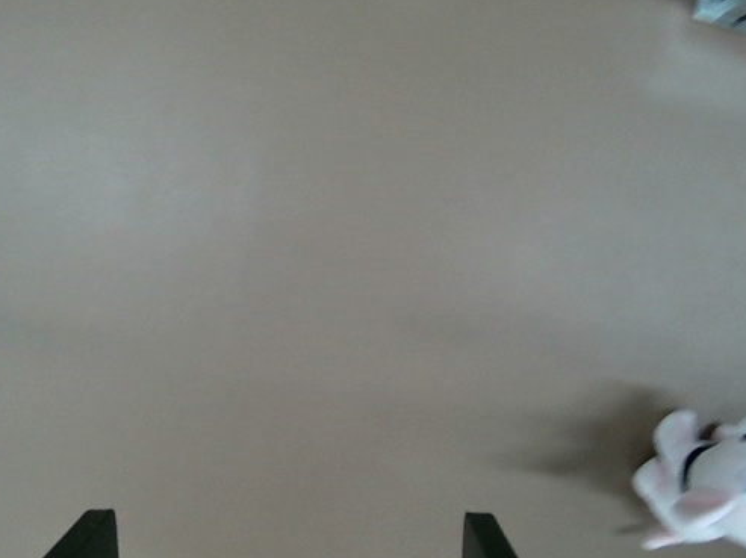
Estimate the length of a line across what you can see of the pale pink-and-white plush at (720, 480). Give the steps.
Actual span: about 9.8 cm
Endpoints: (718, 538), (722, 423)
Span in the image = sqrt((722 - 718)^2 + (538 - 423)^2) = 115 px
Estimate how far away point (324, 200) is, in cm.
57.0
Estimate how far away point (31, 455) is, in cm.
60.1
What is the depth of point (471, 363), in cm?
58.9
